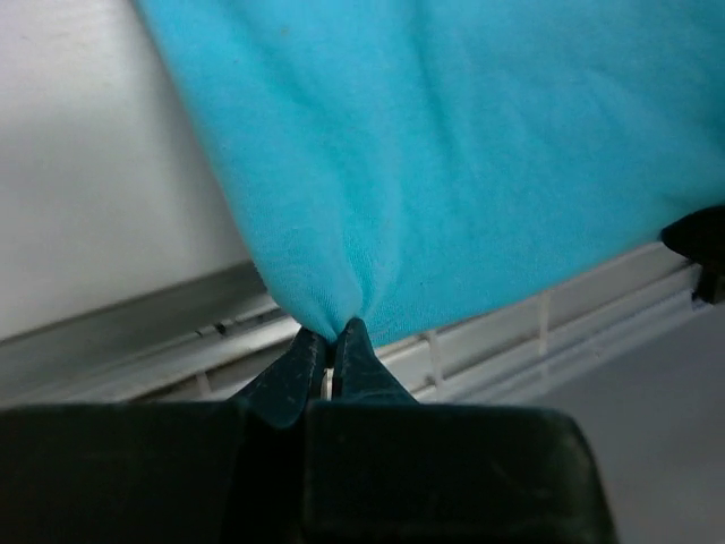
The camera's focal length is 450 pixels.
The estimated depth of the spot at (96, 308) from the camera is 14.3 centimetres.
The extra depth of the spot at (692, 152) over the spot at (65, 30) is 5.5 centimetres.
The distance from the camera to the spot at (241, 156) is 12.3 centimetres.
